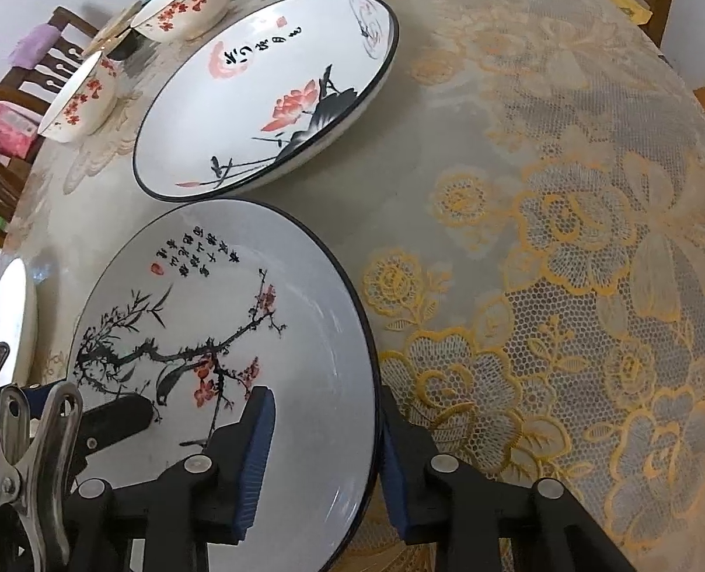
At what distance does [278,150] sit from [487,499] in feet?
0.573

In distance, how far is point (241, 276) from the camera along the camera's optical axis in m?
0.154

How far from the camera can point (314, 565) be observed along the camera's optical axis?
8.5 cm

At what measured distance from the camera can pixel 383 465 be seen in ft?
0.288

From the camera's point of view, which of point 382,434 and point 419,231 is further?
point 419,231

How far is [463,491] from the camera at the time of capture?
0.218 ft

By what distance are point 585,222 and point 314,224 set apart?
0.120m

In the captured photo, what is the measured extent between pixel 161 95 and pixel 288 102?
0.110 meters

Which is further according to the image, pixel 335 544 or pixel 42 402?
pixel 42 402

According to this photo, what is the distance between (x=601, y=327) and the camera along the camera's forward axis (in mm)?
110

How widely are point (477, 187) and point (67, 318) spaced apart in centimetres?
30.2

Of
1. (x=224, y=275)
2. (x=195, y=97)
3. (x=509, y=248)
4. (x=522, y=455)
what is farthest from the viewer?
(x=195, y=97)

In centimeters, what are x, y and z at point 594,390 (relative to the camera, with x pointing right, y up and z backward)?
(8.8, -3.6, -10.4)

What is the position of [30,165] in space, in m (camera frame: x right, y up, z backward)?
(-1.651, 0.667, -1.224)

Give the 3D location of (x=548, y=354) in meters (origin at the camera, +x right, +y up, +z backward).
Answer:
(0.071, -0.023, -0.114)

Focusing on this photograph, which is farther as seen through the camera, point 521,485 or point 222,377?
point 222,377

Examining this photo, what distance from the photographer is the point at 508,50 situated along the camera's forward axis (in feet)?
0.528

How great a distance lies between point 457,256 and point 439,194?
3.0 centimetres

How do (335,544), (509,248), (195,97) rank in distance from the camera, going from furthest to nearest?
(195,97) > (509,248) > (335,544)

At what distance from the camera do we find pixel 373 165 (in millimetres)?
164

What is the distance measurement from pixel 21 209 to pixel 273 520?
0.607m

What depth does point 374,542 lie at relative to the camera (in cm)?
11.1

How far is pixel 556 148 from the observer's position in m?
0.136
